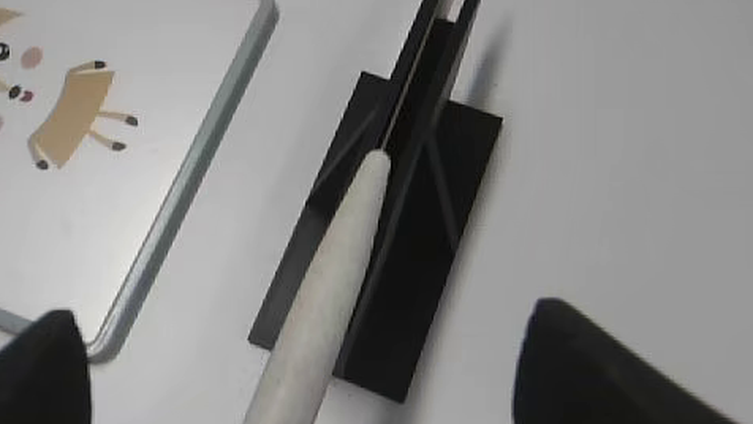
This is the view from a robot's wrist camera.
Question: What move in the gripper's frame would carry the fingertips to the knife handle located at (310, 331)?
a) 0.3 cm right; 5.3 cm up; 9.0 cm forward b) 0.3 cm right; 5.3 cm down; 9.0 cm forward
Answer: b) 0.3 cm right; 5.3 cm down; 9.0 cm forward

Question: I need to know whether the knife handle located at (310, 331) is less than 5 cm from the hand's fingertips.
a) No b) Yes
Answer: a) No

